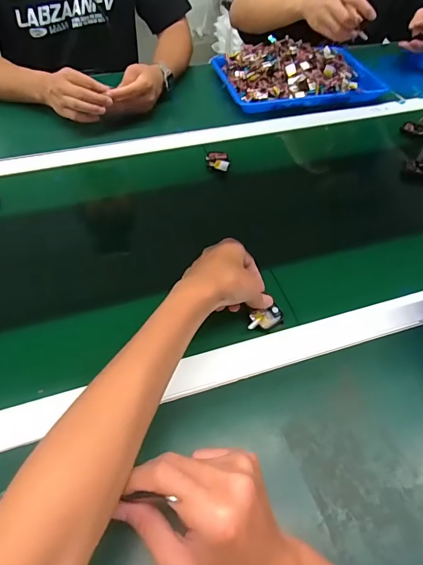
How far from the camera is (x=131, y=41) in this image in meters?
0.894

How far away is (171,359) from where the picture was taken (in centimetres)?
29.7

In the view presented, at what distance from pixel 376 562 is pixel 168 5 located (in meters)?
1.058

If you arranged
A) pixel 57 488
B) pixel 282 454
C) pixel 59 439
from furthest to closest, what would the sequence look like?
pixel 282 454 → pixel 59 439 → pixel 57 488

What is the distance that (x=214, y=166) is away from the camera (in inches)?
24.66

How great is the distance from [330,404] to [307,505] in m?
0.097

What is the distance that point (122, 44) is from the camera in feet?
2.843

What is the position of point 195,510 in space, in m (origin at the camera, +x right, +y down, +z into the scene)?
(-0.010, 0.140, 0.235)

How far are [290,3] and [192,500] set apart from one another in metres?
0.904

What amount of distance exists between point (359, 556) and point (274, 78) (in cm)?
78.4

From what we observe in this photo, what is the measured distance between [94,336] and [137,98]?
1.392 ft

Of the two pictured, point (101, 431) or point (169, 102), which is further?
point (169, 102)

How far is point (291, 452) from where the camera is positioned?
0.361 meters

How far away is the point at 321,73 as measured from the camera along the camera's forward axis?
0.768m

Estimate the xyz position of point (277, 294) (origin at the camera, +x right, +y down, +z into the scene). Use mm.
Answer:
(84, 15, 480)

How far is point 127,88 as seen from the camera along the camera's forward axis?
0.660m

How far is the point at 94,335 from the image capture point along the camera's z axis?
22.13 inches

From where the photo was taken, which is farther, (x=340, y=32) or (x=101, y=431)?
(x=340, y=32)

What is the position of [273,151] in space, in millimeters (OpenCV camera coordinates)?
(157, -330, 959)

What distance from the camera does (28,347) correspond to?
0.489 meters

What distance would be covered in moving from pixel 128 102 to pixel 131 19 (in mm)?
346

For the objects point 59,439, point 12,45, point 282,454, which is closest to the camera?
point 59,439

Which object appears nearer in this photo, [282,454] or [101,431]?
[101,431]
